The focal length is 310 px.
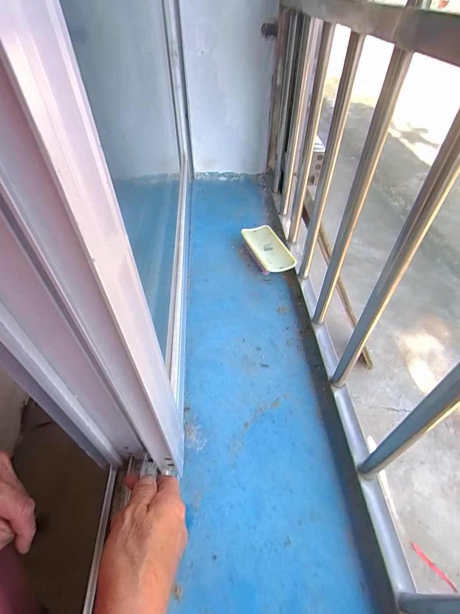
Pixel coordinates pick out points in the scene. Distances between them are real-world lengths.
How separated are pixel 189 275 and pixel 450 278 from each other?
2.08m

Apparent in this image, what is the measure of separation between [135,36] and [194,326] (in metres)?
0.61

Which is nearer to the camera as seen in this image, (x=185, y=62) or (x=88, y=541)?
(x=185, y=62)

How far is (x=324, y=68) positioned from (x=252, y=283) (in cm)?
33.0

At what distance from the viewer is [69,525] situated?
111.8cm

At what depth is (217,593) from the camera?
0.915 feet

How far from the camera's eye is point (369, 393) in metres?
1.46

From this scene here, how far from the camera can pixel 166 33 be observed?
585mm

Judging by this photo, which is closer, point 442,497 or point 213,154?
point 213,154

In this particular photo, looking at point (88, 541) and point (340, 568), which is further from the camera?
point (88, 541)

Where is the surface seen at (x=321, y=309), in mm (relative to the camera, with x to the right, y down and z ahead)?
(137, 3, 461)

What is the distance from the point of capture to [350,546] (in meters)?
0.31

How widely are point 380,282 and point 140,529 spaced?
28.4cm

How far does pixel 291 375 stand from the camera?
1.447ft

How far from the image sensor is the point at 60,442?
124.5cm

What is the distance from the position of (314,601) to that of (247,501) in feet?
0.32

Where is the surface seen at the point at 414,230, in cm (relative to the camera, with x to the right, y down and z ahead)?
(14.1, -5.8, 23.6)

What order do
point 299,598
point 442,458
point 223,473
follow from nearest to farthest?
point 299,598 → point 223,473 → point 442,458

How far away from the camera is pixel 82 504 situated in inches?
45.89

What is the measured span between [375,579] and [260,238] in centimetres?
52.4

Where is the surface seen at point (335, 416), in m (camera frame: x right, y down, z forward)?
(0.136, 0.141, 0.399)

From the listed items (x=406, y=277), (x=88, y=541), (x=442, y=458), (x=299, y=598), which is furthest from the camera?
(x=406, y=277)

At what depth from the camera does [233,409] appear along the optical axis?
402 mm
